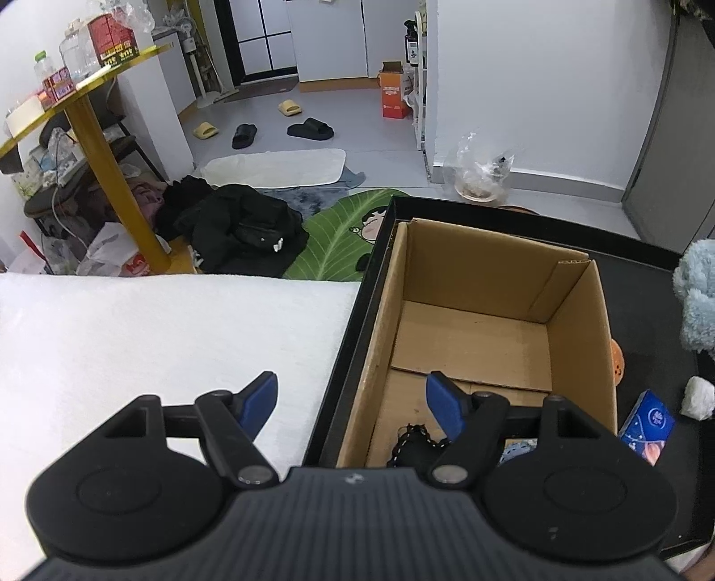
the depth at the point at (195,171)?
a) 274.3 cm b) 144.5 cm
b)
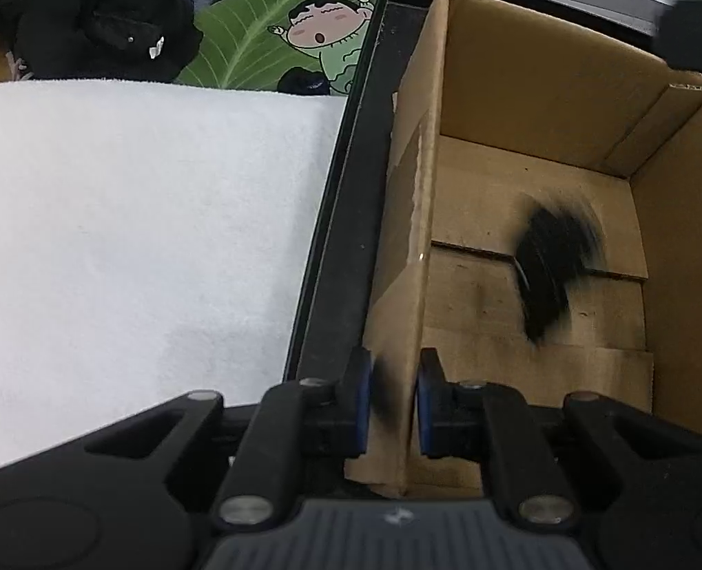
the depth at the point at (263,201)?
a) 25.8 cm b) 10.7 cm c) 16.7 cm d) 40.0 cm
a)
